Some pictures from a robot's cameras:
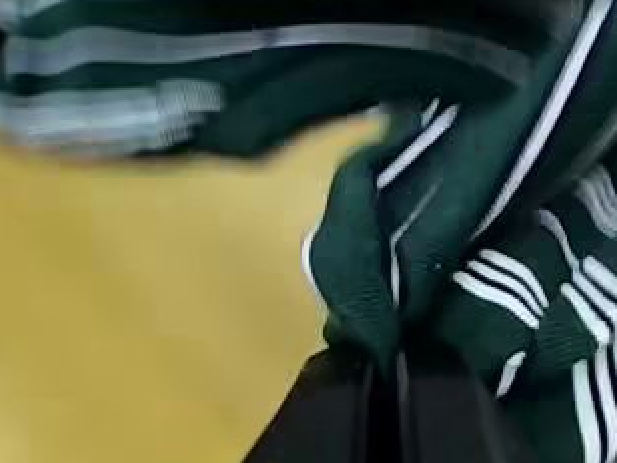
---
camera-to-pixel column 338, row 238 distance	10.9 cm
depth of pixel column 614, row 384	10.3 cm
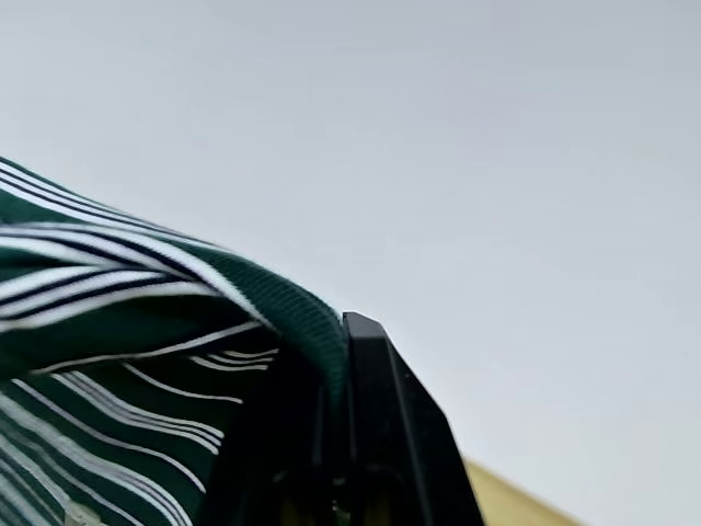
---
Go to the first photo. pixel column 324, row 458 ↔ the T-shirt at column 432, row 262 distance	4.7 cm
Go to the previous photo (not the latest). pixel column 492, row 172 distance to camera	11.8 cm
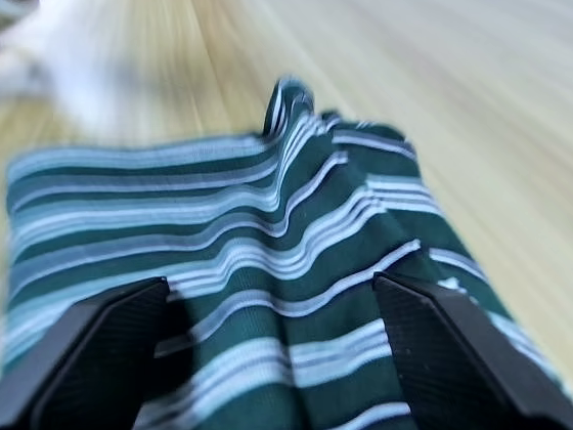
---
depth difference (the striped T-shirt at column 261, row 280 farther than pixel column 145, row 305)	2.8 cm
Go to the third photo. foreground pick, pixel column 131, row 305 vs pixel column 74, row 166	Pixel column 131, row 305
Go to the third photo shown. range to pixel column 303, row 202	13.4 cm
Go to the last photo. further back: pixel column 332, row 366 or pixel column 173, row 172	Pixel column 173, row 172
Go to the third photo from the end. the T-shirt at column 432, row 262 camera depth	10.2 cm
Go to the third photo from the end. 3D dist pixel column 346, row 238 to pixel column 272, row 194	4.0 cm
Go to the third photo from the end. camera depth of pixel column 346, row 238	10.8 cm
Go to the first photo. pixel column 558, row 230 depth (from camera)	12.2 cm
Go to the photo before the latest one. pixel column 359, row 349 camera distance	6.7 cm
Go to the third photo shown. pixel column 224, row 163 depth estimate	16.0 cm
